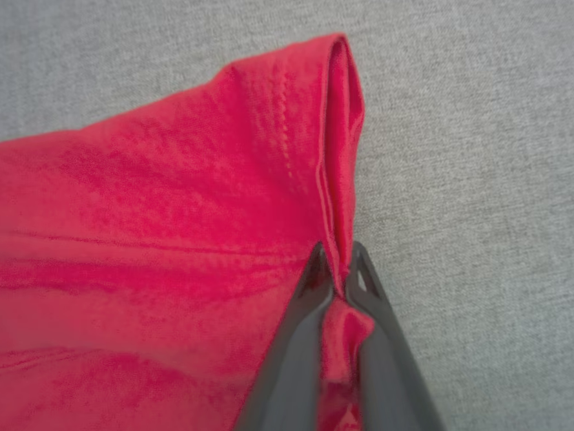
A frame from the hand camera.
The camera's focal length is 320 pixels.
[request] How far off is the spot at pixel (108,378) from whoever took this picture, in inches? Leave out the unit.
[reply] 4.8
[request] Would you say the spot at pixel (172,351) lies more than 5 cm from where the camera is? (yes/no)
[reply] Yes
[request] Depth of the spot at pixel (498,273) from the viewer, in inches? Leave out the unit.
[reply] 4.2
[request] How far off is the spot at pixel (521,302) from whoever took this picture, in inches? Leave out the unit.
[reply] 4.2
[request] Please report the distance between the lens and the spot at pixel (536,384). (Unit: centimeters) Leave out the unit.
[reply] 10.3
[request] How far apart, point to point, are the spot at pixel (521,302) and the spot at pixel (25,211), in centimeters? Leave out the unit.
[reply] 18.3
